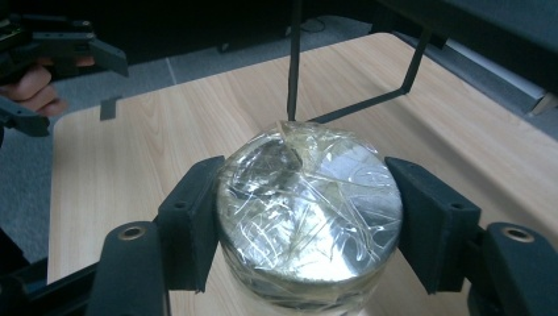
<question>From the camera, how far is point (375, 244)? Answer in mm. Roughly is fine.</question>
<answer>78 millimeters</answer>
<question>am i right that point (211, 108) is further from camera than point (338, 241)
Reply YES or NO.</question>
<answer>YES</answer>
<question>From the camera's point of view, which is nearer: point (179, 281) or point (103, 163)?</question>
<answer>Point (179, 281)</answer>
